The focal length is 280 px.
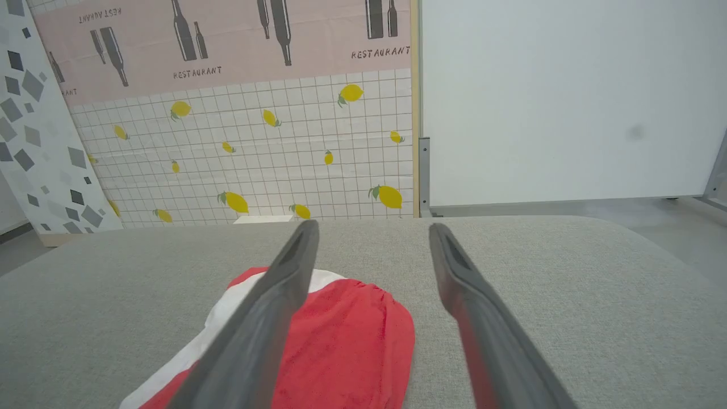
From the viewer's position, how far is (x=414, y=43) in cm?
79.0

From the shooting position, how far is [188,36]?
83.0 centimetres

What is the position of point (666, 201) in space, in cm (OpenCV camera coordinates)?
(118.8, -0.2, 104.6)

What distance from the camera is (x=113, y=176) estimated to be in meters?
1.073

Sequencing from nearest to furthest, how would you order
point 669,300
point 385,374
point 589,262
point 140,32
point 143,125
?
1. point 385,374
2. point 669,300
3. point 589,262
4. point 140,32
5. point 143,125

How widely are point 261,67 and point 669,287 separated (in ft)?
3.266

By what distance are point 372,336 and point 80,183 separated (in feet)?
4.831

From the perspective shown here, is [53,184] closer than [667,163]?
No

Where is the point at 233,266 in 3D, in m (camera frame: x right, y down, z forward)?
(-0.175, 0.087, 0.376)

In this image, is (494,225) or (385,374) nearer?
(385,374)

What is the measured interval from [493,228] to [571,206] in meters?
0.903

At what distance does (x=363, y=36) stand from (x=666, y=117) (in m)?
1.065

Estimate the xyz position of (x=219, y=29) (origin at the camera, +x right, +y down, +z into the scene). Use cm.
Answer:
(-42.6, -51.4, 81.7)

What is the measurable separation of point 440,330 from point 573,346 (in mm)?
111

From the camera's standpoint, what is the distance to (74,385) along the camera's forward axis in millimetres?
234

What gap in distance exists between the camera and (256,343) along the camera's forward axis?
0.062 metres

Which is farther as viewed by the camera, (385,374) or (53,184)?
(53,184)

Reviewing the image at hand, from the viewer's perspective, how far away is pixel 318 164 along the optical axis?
96.2cm

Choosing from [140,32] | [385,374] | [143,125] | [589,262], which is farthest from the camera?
[143,125]

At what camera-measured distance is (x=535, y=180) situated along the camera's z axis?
1.053 meters

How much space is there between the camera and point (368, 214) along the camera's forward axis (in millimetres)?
1013

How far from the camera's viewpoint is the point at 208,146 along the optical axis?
97.9 cm

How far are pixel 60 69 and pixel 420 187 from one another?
1.311m
